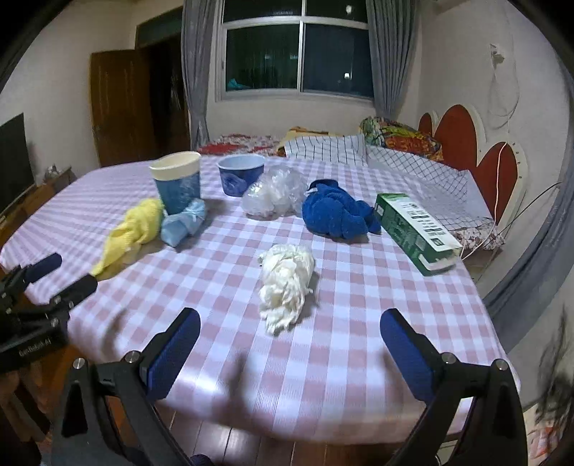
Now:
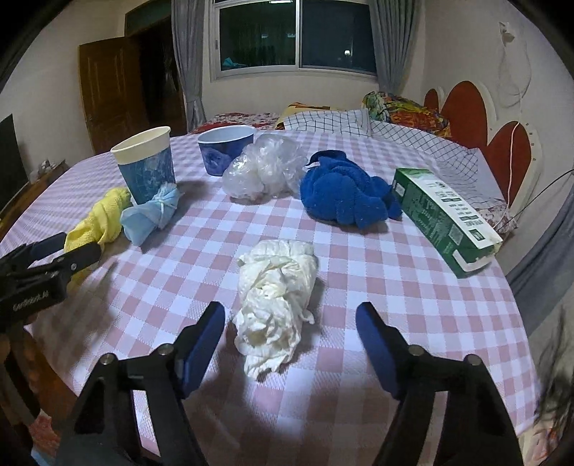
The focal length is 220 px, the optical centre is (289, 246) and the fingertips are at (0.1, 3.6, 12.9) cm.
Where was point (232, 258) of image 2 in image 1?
[252, 258]
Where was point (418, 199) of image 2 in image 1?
[393, 217]
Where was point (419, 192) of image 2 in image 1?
[394, 212]
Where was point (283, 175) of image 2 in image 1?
[289, 199]
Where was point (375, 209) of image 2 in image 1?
[358, 225]
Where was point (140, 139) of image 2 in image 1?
[174, 160]
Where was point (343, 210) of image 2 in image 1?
[333, 225]
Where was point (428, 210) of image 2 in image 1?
[400, 226]
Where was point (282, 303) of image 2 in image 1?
[292, 279]
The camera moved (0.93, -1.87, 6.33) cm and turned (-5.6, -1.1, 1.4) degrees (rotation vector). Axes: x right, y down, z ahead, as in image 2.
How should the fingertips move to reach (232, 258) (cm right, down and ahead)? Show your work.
Same point in image 1: (252, 258)
Lens distortion: small
Without the rotation = (252, 258) rotated by (5.6, 1.1, -1.4) degrees = (256, 237)
Parallax in x = 256 − 232 = 24 px
Pixels from centre = 256 − 289 = -33 px
Depth = (focal length × move right − pixels from centre × move ahead) / parallax = (220 × 0.93 − (-33) × 6.33) / 24 = (204.6 − (-208.89)) / 24 = 413.49 / 24 = 17.2 cm
Right of the camera ≈ -4.6 cm
Down from the camera ≈ 1.0 cm
From the fingertips = (right, down, depth) − fingertips = (-4.6, 1.0, 17.2) − (0.1, 3.6, 12.9) = (-4.7, -2.6, 4.3) cm
Between the fingers? no
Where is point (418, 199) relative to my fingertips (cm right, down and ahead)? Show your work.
Same point in image 1: (393, 217)
Lens distortion: too large to triangulate
Depth by eye ≈ 18.6 cm
Right of the camera ≈ 12.7 cm
Down from the camera ≈ -4.7 cm
From the fingertips = (right, down, depth) − fingertips = (12.7, -4.7, 18.6) − (0.1, 3.6, 12.9) = (12.6, -8.3, 5.7) cm
Between the fingers? no
